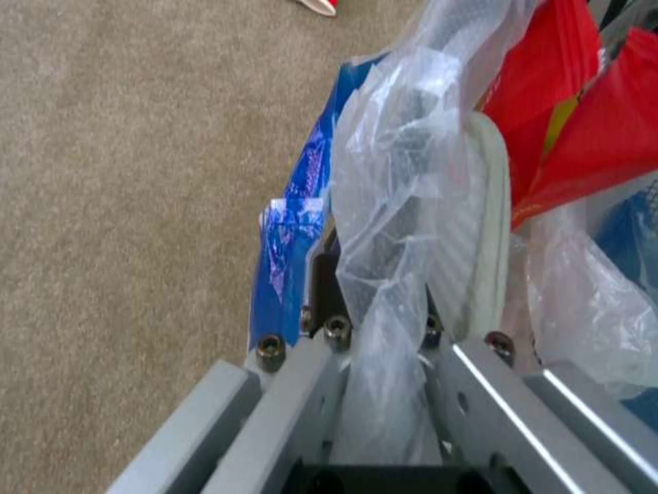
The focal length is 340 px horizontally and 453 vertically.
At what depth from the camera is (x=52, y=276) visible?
0.34 metres

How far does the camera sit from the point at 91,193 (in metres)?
0.37

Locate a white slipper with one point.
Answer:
(491, 227)

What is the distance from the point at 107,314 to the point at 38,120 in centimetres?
20.4

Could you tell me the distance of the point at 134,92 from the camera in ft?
1.38

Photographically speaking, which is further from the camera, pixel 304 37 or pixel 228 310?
pixel 304 37

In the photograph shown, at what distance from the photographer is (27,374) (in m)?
0.31

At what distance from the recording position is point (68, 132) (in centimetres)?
38.9

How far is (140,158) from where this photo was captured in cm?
39.4

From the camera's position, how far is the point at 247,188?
0.41m

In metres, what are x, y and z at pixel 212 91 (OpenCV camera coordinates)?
(-0.150, -0.154, 0.439)

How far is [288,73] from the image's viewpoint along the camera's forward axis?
468 mm

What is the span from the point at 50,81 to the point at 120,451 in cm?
34.1

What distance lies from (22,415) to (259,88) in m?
0.36

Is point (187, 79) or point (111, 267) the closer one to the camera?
point (111, 267)

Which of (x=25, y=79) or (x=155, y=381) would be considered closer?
(x=155, y=381)

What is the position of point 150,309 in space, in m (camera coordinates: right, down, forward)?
(-0.183, 0.047, 0.346)

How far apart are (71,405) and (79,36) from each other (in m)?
0.35
